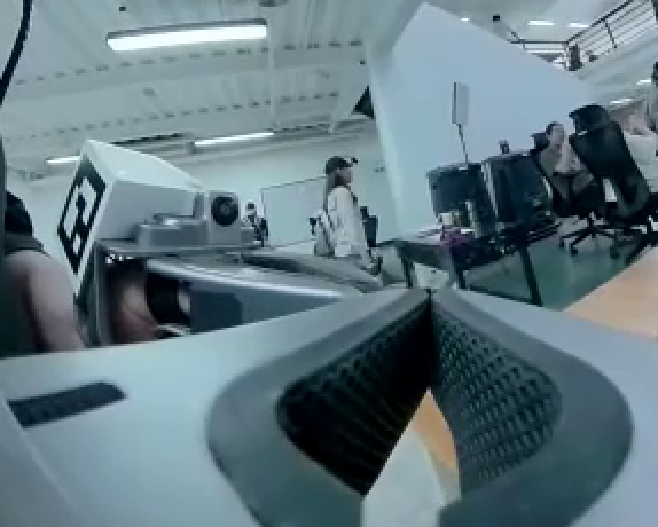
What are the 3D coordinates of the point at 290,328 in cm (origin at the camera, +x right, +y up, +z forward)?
(-1.0, -1.7, 9.6)

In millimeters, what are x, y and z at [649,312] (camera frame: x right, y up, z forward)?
(695, -178, 607)

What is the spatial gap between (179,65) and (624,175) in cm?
405.7

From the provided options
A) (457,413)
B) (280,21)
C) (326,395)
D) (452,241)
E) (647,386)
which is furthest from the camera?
(280,21)

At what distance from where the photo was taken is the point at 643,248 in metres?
1.918

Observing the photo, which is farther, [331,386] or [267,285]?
[267,285]

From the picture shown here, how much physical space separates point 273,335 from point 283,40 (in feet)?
11.908

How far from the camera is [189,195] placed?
20.3 cm

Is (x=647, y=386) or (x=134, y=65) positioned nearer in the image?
(x=647, y=386)

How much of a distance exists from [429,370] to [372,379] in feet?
0.100

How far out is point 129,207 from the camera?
176 millimetres

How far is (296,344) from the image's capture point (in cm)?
8.8

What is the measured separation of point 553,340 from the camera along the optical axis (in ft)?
0.241

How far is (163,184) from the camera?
0.192 m

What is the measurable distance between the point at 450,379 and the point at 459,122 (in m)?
3.337

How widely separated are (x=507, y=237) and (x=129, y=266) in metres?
1.969

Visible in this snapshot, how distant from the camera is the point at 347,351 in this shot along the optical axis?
85mm

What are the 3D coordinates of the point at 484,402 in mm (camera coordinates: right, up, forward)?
(38, -39, 88)

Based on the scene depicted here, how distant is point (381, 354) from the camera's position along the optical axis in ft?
0.315

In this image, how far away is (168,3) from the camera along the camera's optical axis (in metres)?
2.171

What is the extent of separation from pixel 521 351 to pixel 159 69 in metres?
4.048

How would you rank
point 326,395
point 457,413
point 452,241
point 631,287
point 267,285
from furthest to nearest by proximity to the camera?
point 452,241
point 631,287
point 267,285
point 457,413
point 326,395

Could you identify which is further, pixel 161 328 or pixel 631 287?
pixel 631 287
